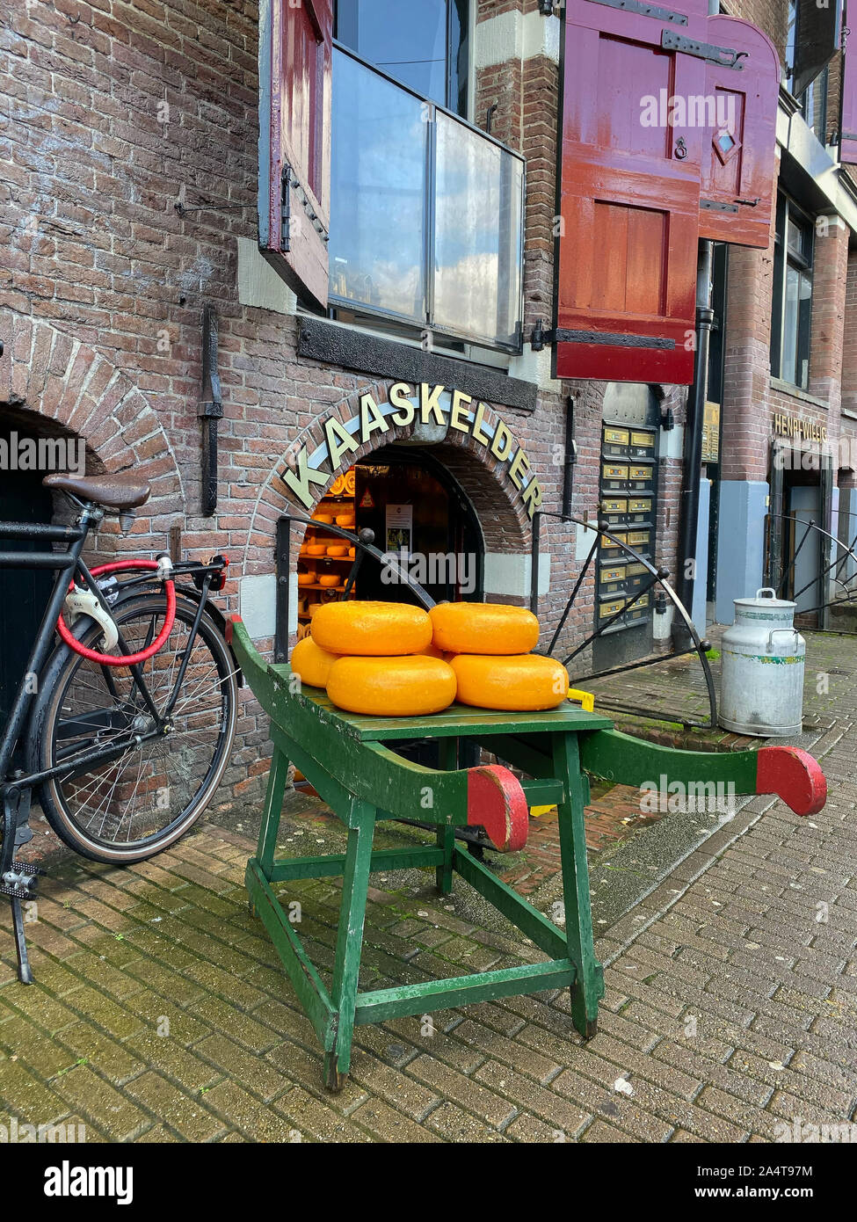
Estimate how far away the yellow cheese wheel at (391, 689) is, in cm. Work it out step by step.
Edges: (325, 688), (456, 683)
Physical size ≈ 35.8 cm
Apparent size = √((456 - 325)² + (688 - 683)²) = 131 px
Focal length ≈ 830 px
Depth = focal length · physical size / apparent size = 830 · 35.8 / 131 = 226.8 cm
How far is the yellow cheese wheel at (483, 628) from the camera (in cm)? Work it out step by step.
Edges: (432, 626), (539, 629)
Physical size ≈ 31.9 cm
Apparent size = √((539 - 432)² + (629 - 626)²) = 107 px
Depth = focal length · physical size / apparent size = 830 · 31.9 / 107 = 247.4 cm
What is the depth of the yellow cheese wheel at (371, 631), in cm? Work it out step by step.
Edges: (310, 627), (432, 629)
Physical size ≈ 35.4 cm
Apparent size = √((432 - 310)² + (629 - 627)²) = 122 px
Depth = focal length · physical size / apparent size = 830 · 35.4 / 122 = 240.8 cm
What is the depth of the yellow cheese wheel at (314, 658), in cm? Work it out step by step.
Edges: (318, 645), (303, 683)
Physical size ≈ 12.7 cm
Apparent size = √((318 - 303)² + (683 - 645)²) = 41 px
Depth = focal length · physical size / apparent size = 830 · 12.7 / 41 = 257.1 cm
